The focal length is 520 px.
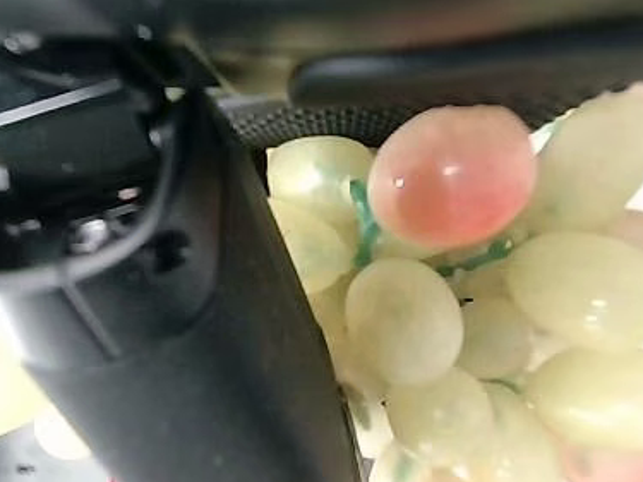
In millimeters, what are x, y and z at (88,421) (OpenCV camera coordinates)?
(-28, 22, 61)

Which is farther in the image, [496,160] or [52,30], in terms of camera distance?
[496,160]

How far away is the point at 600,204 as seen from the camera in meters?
0.100

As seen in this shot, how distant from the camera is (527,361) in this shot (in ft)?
0.340

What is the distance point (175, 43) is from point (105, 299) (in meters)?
0.025

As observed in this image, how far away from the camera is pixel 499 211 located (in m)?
0.084

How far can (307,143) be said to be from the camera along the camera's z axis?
9.9cm

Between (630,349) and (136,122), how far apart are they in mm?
95

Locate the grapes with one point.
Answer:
(494, 338)

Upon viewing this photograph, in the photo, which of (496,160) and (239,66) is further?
(496,160)

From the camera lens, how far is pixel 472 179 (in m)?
0.079

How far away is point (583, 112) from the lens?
9.8 centimetres

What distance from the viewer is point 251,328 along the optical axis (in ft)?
0.202

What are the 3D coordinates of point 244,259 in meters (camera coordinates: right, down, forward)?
(-0.009, 0.002, 0.060)

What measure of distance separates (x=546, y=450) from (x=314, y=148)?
0.246 feet

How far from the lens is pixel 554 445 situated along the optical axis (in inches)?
3.95

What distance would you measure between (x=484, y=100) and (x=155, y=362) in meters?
0.050
